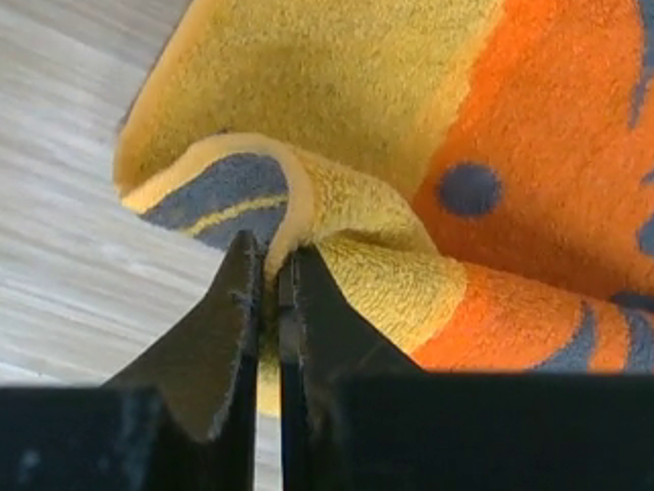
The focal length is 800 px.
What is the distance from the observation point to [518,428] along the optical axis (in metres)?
0.034

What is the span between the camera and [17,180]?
204 millimetres

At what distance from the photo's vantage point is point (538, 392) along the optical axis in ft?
0.116

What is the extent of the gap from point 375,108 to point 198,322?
12.4 centimetres

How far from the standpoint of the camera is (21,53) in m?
0.185

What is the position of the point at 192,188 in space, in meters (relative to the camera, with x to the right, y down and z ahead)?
(-0.034, -0.015, 0.200)

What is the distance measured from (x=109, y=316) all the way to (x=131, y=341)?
1.1 cm

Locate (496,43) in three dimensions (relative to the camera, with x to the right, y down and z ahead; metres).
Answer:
(0.044, -0.053, 0.206)

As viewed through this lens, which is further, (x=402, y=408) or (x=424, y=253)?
(x=424, y=253)

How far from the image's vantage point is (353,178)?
0.563ft

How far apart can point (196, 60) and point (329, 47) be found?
33 millimetres

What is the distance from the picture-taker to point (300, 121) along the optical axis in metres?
0.209

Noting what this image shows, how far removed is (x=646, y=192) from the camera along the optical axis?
0.796 feet

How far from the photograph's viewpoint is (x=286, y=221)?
0.147 meters

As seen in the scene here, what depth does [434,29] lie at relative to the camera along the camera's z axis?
0.201 m

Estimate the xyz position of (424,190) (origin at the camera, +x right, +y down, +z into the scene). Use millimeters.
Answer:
(28, -16, 228)

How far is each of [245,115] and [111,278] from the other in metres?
0.063

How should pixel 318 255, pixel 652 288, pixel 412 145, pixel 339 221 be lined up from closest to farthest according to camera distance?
pixel 318 255, pixel 339 221, pixel 412 145, pixel 652 288

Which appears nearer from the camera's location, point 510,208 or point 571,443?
point 571,443

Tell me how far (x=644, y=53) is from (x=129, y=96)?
0.137 meters

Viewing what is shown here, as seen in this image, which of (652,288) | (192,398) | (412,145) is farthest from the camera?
(652,288)

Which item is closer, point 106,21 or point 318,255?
point 318,255

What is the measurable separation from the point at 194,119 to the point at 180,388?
0.133 m
